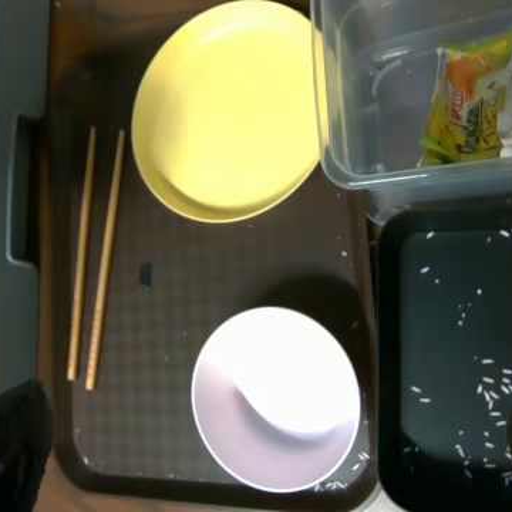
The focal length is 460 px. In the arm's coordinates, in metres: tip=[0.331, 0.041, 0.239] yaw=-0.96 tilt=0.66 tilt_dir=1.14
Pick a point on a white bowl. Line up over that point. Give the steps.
White bowl: at (273, 390)
Going straight down, the gripper lands at: (406, 347)
Offset right in the picture ≈ -0.098 m
Offset up in the picture ≈ -0.035 m
Picture right, in the arm's axes = (cos(yaw), sin(yaw)) = (cos(-0.96), sin(-0.96)) = (0.574, -0.819)
Picture up, in the arm's axes = (-sin(yaw), cos(yaw)) = (0.819, 0.574)
Move = offset right * picture right + offset up * picture up = -0.098 * (0.574, -0.819) + (-0.035) * (0.819, 0.574) = (-0.085, 0.060) m
New position = tip + move = (0.331, 0.041) + (-0.085, 0.060) = (0.246, 0.101) m
Length of the move = sqrt((-0.085)^2 + 0.060^2) = 0.104 m
Lined up before moving (within 0.02 m)? 0.104 >= 0.02, so no
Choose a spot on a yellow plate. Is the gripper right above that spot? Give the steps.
Yellow plate: at (224, 128)
Going straight down, the gripper lands at: (406, 347)
Offset right in the picture ≈ -0.142 m
Offset up in the picture ≈ 0.177 m
Picture right, in the arm's axes = (cos(yaw), sin(yaw)) = (cos(-0.96), sin(-0.96)) = (0.574, -0.819)
Picture up, in the arm's axes = (-sin(yaw), cos(yaw)) = (0.819, 0.574)
Move = offset right * picture right + offset up * picture up = -0.142 * (0.574, -0.819) + 0.177 * (0.819, 0.574) = (0.063, 0.218) m
New position = tip + move = (0.331, 0.041) + (0.063, 0.218) = (0.394, 0.259) m
Length of the move = sqrt(0.063^2 + 0.218^2) = 0.227 m
Lined up (within 0.02 m)? 0.227 >= 0.02, so no
